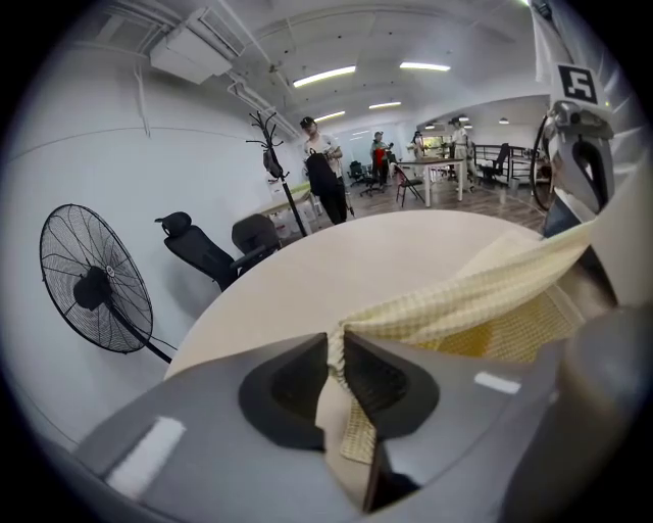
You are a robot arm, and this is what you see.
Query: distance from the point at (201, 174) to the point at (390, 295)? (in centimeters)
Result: 220 centimeters
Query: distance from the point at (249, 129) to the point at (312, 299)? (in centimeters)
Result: 394 centimeters
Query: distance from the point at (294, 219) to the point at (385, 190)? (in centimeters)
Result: 250 centimeters
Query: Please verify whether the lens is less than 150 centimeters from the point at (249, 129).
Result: No
